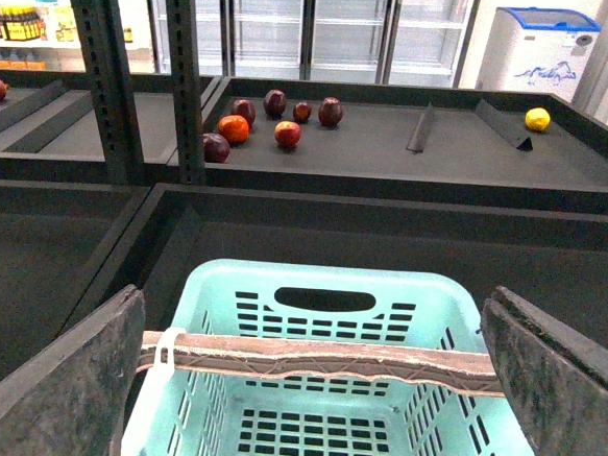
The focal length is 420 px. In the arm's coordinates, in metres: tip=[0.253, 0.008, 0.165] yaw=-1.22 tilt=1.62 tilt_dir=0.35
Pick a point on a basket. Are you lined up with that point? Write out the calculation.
Basket: pixel (254, 320)
Spot straight below the gripper: below the image
Gap right in the image ~ -0.020 m
Gap up in the image ~ 0.288 m
Image right, in the arm's axes = (cos(yaw), sin(yaw)) = (cos(-1.22), sin(-1.22)) = (0.344, -0.939)
Image up, in the arm's axes = (-sin(yaw), cos(yaw)) = (0.939, 0.344)
Move = gap right * image right + gap up * image up = -0.020 * (0.344, -0.939) + 0.288 * (0.939, 0.344) = (0.264, 0.118) m
Target = tip + move = (0.253, 0.008) + (0.264, 0.118) = (0.517, 0.126) m
Distance to move = sqrt(0.264**2 + 0.118**2) = 0.289 m
Lined up (within 0.02 m)? 0.289 >= 0.02, so no
